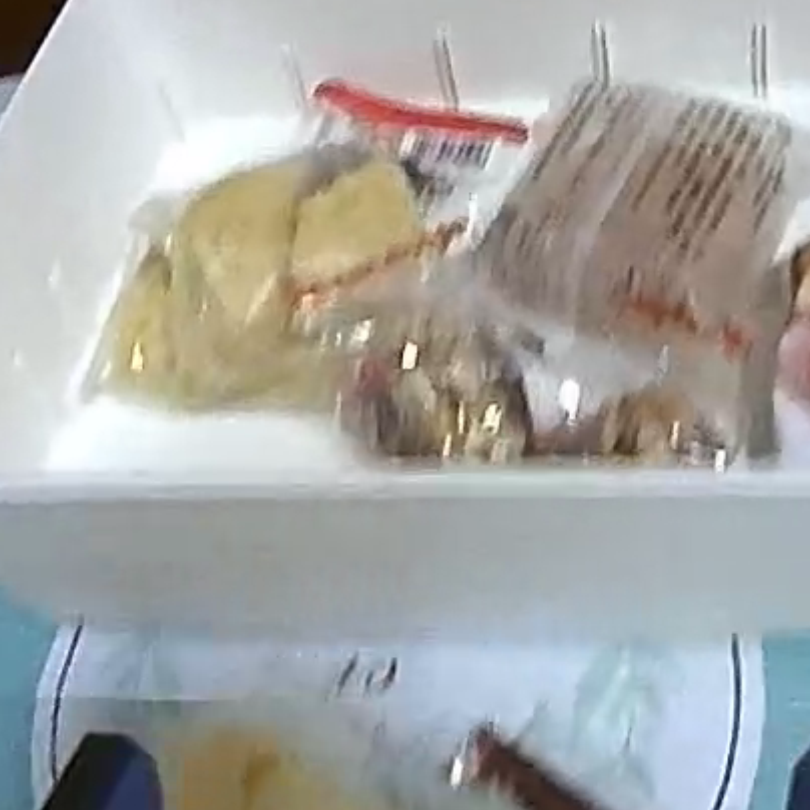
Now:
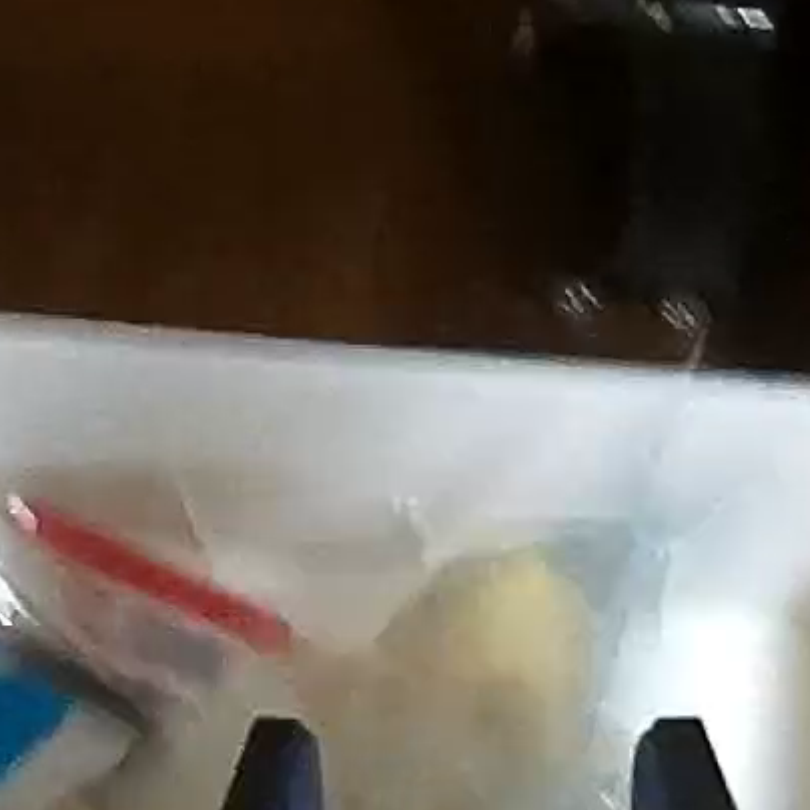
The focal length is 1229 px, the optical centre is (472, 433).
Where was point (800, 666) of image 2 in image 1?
out of view
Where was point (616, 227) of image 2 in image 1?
hidden
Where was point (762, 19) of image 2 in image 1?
out of view
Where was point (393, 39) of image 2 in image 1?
hidden
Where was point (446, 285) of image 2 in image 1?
hidden
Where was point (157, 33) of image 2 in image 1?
hidden
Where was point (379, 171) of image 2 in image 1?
hidden
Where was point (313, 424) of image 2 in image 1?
out of view
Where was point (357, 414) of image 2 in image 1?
out of view
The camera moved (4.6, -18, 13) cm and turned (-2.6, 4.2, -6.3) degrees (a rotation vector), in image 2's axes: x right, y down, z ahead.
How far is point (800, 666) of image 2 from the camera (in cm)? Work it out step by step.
In image 1: out of view, so can't triangulate
Depth ≈ 29.9 cm
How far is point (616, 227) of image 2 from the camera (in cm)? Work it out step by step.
In image 1: hidden, so can't triangulate
Depth ≈ 111.6 cm
